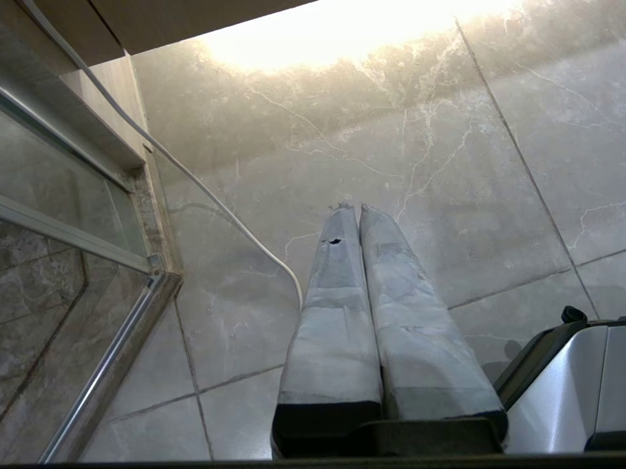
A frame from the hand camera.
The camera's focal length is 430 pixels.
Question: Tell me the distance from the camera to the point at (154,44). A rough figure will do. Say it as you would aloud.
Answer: forty-nine centimetres

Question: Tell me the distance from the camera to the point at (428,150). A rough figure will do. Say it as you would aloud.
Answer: sixty-six centimetres

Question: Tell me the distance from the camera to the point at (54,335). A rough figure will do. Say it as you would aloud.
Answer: fifty-eight centimetres

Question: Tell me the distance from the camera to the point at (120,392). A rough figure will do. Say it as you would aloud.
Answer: fifty-seven centimetres

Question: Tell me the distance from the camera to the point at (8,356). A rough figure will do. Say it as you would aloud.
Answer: fifty-seven centimetres

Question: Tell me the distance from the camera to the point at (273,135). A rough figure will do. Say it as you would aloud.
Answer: sixty-seven centimetres

